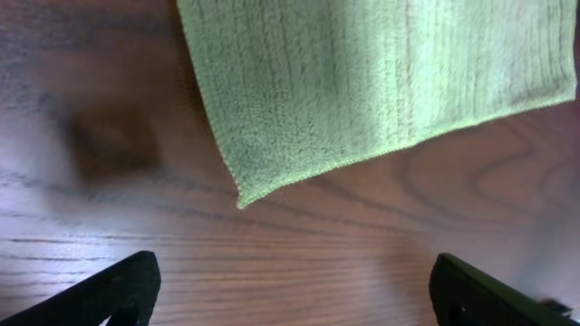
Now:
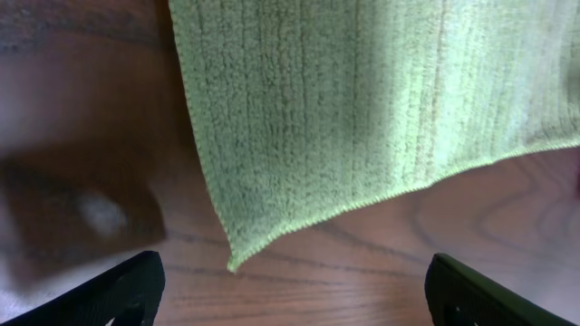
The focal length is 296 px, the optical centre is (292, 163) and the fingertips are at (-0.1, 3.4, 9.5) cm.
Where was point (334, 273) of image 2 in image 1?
[335, 225]
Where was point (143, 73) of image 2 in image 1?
[163, 57]
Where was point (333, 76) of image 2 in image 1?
[313, 50]
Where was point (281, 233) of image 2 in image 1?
[281, 184]
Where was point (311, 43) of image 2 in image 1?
[290, 24]
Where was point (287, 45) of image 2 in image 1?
[270, 28]
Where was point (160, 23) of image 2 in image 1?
[172, 17]
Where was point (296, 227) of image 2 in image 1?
[293, 180]
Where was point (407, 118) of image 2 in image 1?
[385, 84]
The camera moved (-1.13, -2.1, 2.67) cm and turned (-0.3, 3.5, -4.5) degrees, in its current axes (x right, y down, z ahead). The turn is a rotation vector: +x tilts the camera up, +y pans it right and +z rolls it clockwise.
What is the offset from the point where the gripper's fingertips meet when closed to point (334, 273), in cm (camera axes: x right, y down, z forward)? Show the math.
Same point in image 1: (335, 225)
Lens distortion: small
With the camera's turn undone = (335, 225) rotated by (0.3, -3.5, 4.5) degrees = (312, 225)
Disparity in y = 225 − 273 = -48 px
Pixels from centre = 225 − 163 = 62 px
Depth = (focal length × move down − pixels from centre × move ahead) ÷ disparity = (296 × (-2.1) − 62 × 2.67) ÷ (-48) = (-621.6 − 165.54) ÷ (-48) = -787.14 ÷ (-48) = 16.4 cm
Right of the camera = (x − centre x) × depth ÷ focal length = (334 − 292) × 16.4 ÷ 296 = 2.3 cm
Down from the camera = (y − centre y) × depth ÷ focal length = (273 − 163) × 16.4 ÷ 296 = 6.1 cm
Offset = (right, down, depth) − fingertips = (2.3, 6.1, 16.4) − (-0.1, 3.4, 9.5) = (2.4, 2.7, 6.9) cm
If I closed now, would that point be between the fingertips? no
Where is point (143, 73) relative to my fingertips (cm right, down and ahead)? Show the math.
Same point in image 1: (163, 57)
Lens distortion: small
With the camera's turn undone = (163, 57) rotated by (0.3, -3.5, 4.5) degrees = (150, 41)
Disparity in y = 41 − 73 = -32 px
Pixels from centre = 41 − 163 = -122 px
Depth = (focal length × move down − pixels from centre × move ahead) ÷ disparity = (296 × (-2.1) − (-122) × 2.67) ÷ (-32) = (-621.6 − (-325.74)) ÷ (-32) = -295.86 ÷ (-32) = 9.2 cm
Right of the camera = (x − centre x) × depth ÷ focal length = (143 − 292) × 9.2 ÷ 296 = -4.6 cm
Down from the camera = (y − centre y) × depth ÷ focal length = (73 − 163) × 9.2 ÷ 296 = -2.8 cm
Offset = (right, down, depth) − fingertips = (-4.6, -2.8, 9.2) − (-0.1, 3.4, 9.5) = (-4.5, -6.2, -0.3) cm
If I closed now, would that point be between the fingertips? no
